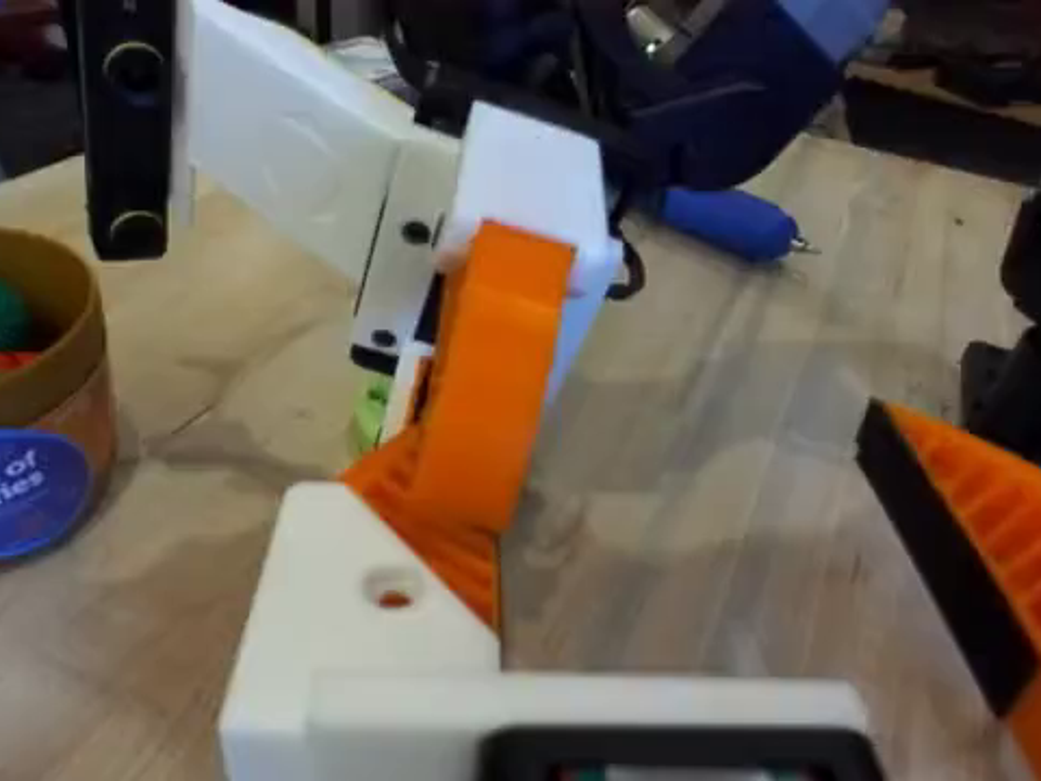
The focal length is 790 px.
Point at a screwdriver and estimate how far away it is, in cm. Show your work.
Position in the image: (729, 218)
Opposite edges: (728, 250), (753, 195)
Apparent size = √((753 − 728)² + (250 − 195)²) = 60 px
Actual size ≈ 4.6 cm
Distance = focal length × actual size / apparent size = 790 × 4.6 / 60 = 60.6 cm
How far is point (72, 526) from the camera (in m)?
0.356
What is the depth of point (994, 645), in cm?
12.2
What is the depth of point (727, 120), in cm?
30.3
